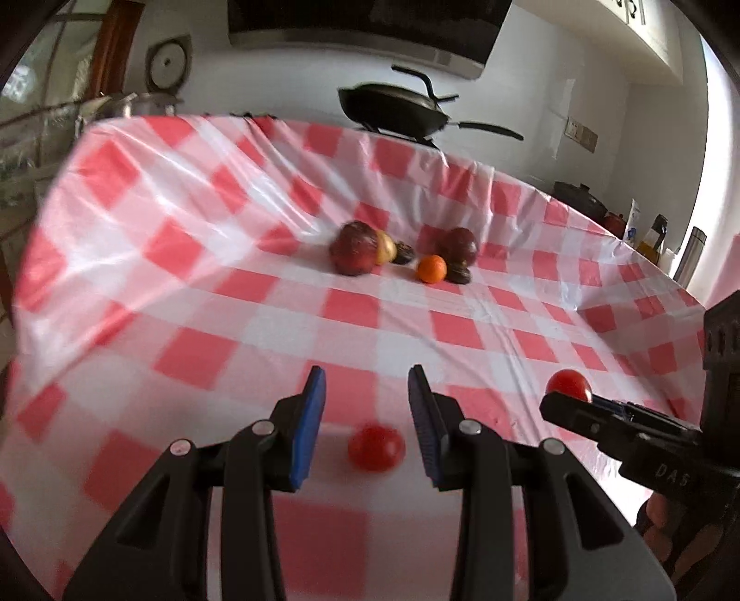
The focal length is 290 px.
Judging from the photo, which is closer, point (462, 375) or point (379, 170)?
point (462, 375)

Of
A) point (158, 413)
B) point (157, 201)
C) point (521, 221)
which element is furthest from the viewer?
point (521, 221)

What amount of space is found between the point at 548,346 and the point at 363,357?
24.8cm

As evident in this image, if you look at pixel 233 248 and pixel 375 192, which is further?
pixel 375 192

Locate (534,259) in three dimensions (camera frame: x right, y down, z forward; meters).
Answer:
(0.308, -0.085, 0.464)

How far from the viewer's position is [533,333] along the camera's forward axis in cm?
33.1

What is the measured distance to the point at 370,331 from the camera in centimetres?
26.3

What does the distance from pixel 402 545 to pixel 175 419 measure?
0.507ft

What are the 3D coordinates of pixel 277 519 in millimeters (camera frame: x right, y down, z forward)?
(-48, 112, 112)

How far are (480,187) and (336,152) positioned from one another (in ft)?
0.762

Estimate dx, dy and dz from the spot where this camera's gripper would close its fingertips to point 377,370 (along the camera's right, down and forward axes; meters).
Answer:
(0.006, 0.018, 0.092)

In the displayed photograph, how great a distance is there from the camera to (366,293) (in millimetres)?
318

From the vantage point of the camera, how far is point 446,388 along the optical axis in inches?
8.68

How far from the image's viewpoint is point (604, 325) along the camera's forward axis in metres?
0.392

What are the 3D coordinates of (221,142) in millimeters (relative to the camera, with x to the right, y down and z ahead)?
(-187, -205, 280)

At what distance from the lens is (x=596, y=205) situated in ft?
2.233

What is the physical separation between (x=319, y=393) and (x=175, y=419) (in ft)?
0.377

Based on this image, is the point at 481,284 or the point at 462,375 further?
the point at 481,284

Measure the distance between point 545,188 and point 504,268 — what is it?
77.0 cm

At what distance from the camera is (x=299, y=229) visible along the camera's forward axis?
0.400 m

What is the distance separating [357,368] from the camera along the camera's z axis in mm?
220

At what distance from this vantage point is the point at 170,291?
0.229 meters

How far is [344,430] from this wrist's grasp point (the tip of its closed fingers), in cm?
6.3

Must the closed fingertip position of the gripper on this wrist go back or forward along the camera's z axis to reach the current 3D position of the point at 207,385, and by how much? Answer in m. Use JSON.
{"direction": "forward", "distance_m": 0.039}

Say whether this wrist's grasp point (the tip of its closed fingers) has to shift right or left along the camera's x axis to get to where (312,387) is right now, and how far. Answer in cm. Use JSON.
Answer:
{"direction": "left", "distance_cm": 2.1}

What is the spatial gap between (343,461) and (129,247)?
9.89 inches

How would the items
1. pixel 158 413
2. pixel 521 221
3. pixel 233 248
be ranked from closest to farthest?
1. pixel 158 413
2. pixel 233 248
3. pixel 521 221
